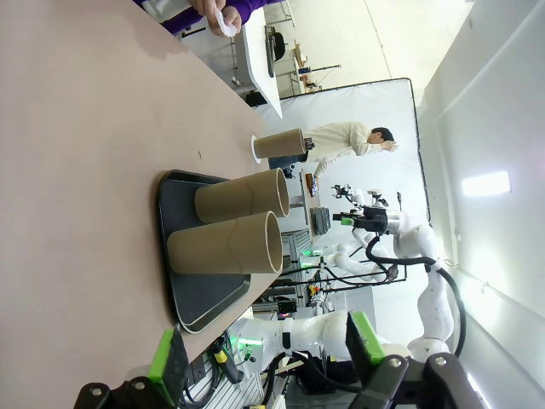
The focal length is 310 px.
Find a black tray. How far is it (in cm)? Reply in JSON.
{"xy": [199, 297], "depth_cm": 50.8}
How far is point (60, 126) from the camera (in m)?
0.260
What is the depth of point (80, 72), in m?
0.289
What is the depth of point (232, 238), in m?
0.392
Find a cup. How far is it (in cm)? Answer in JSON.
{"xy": [243, 244], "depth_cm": 38.4}
